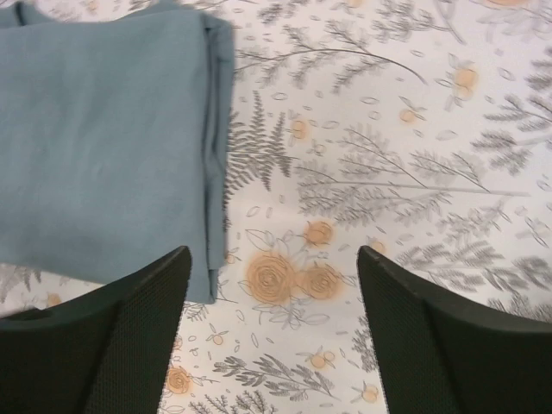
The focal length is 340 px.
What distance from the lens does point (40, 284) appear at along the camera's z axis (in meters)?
0.349

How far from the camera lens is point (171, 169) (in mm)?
262

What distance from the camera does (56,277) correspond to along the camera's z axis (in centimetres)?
34.2

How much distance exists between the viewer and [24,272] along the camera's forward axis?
354 mm

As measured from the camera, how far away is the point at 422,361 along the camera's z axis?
0.083 m

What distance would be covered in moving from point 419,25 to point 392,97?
0.050 m

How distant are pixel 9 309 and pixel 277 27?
1.308ft

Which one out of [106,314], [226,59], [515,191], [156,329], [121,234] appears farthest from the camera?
[121,234]

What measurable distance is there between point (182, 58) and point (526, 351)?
262 millimetres

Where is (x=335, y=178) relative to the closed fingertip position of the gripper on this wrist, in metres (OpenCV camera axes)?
(0.046, -0.043, 0.106)

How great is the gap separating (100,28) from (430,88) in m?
0.264

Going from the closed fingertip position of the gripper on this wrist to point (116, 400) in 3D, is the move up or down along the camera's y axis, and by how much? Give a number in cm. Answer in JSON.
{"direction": "down", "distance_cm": 2.7}

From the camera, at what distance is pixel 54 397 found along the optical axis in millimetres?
63

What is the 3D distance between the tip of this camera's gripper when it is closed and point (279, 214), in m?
0.122

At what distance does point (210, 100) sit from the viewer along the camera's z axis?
0.252m

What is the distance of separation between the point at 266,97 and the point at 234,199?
3.33 inches

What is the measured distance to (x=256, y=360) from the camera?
0.956 ft

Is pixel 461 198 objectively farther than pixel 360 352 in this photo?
No

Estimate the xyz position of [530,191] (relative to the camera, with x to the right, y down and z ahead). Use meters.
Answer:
(0.168, -0.013, 0.221)

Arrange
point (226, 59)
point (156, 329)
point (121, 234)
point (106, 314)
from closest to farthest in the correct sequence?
1. point (106, 314)
2. point (156, 329)
3. point (226, 59)
4. point (121, 234)

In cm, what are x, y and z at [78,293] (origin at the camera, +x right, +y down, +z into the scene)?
(-19.8, 8.3, 33.6)

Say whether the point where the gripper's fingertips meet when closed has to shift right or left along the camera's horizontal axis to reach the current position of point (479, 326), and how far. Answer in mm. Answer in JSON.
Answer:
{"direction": "right", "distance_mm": 40}

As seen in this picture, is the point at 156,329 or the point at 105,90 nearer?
the point at 156,329

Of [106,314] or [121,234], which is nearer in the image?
[106,314]

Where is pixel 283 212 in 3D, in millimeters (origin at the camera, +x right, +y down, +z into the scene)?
(6, 1, 269)

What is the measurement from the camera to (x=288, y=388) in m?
0.286

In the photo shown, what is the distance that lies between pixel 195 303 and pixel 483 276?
230mm
